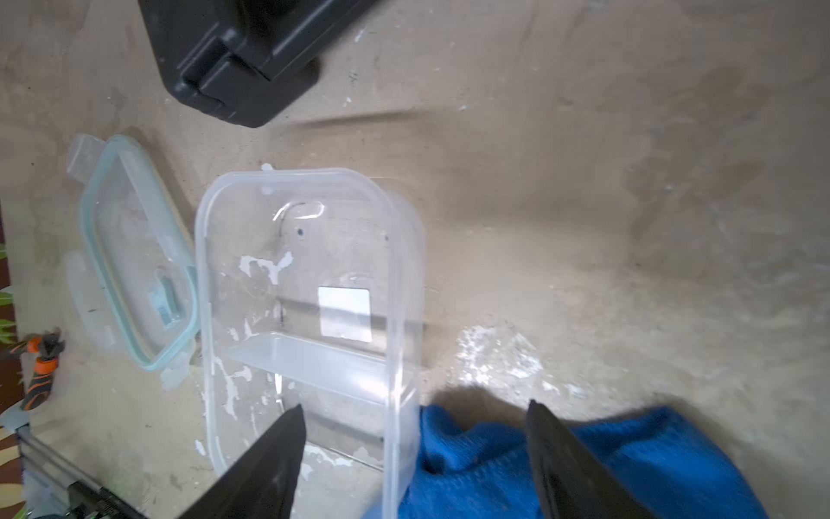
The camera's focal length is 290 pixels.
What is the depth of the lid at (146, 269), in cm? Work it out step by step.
Physical size ≈ 22.0 cm
Edges: (99, 158), (181, 351)
Size in pixels = √((181 - 99)² + (351 - 158)²) = 210 px
Distance = focal length · physical size / size in pixels = 290 · 22.0 / 210 = 30.4 cm
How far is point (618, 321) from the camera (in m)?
0.15
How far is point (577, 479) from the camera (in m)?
0.07
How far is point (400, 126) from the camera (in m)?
0.18
